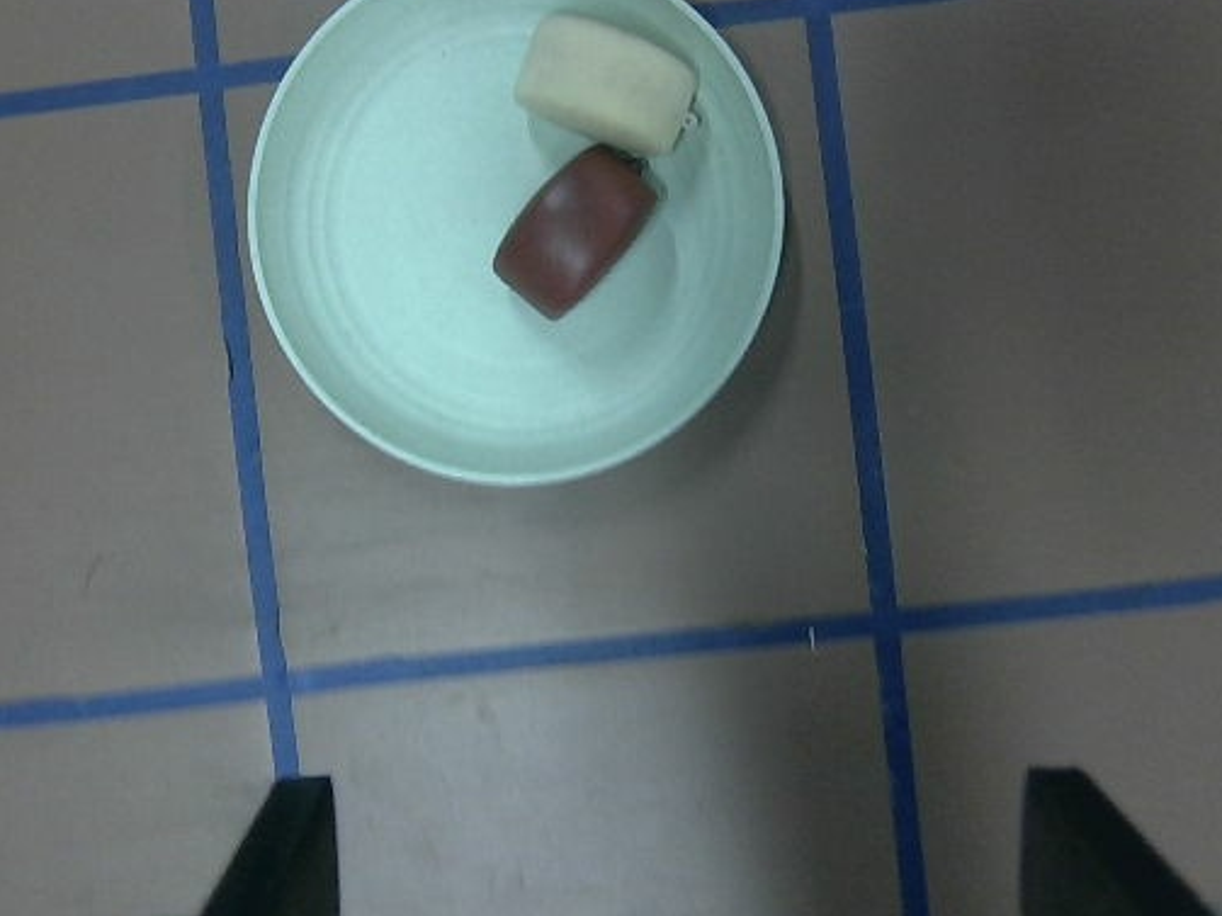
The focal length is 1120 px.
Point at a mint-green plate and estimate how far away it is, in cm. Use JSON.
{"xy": [402, 156], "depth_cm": 44.2}
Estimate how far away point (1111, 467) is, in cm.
43.5
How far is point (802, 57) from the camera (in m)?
0.44
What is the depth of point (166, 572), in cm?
45.4
